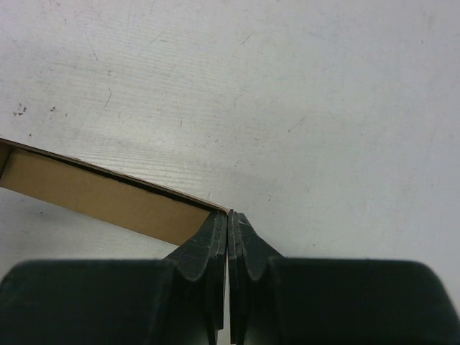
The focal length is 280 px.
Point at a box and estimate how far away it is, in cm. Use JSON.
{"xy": [160, 212], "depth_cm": 15.9}
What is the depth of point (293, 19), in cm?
29.2
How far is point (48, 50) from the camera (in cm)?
25.0
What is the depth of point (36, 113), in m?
0.240
